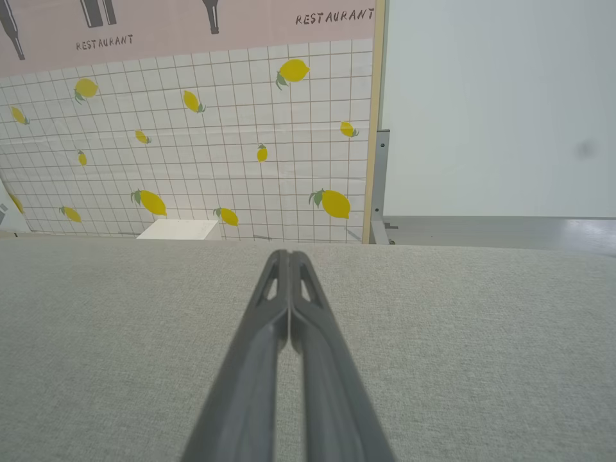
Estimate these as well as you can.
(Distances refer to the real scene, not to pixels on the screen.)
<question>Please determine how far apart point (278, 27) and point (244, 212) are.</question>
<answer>50.3 centimeters</answer>
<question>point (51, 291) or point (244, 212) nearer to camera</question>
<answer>point (51, 291)</answer>
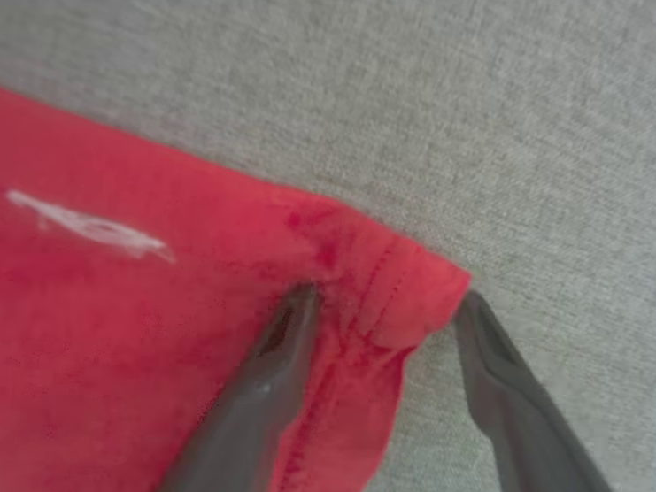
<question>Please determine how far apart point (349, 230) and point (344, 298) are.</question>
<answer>1.5 centimeters</answer>
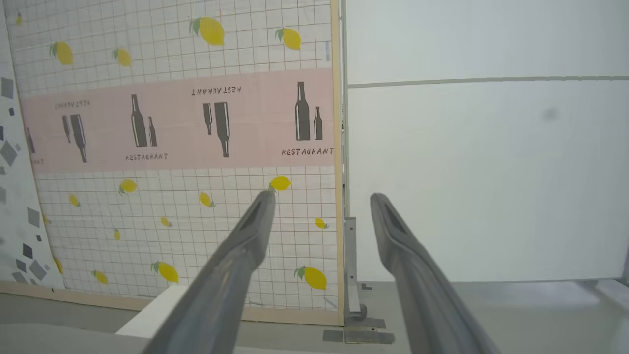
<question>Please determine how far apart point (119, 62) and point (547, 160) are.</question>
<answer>159.1 centimeters</answer>
